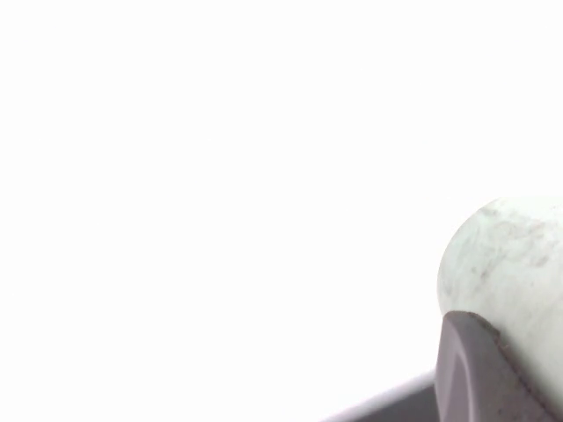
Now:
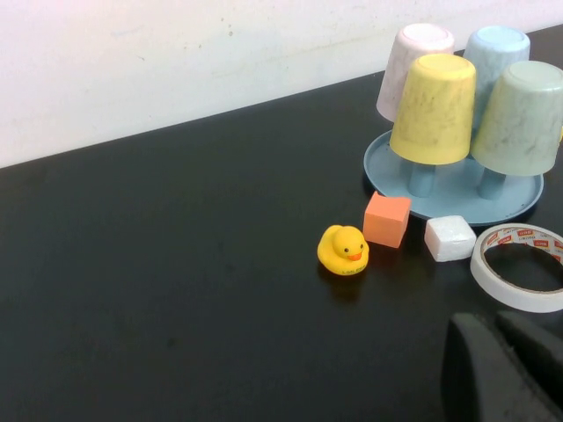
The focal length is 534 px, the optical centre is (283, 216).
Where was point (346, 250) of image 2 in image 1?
out of view
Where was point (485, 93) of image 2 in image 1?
out of view
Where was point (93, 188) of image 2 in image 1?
out of view
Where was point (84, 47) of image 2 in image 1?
[107, 400]
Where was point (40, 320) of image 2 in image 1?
out of view
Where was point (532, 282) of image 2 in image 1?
out of view
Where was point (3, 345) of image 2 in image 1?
out of view
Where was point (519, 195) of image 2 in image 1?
out of view
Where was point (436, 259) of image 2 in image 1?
out of view
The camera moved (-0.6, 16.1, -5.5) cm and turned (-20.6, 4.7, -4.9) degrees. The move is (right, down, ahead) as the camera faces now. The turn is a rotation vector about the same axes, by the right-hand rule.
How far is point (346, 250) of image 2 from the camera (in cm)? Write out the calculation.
Match in image 1: out of view, so can't triangulate
Estimated depth ≈ 47.9 cm
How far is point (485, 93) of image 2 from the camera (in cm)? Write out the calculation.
Match in image 1: out of view, so can't triangulate
Estimated depth ≈ 51.7 cm
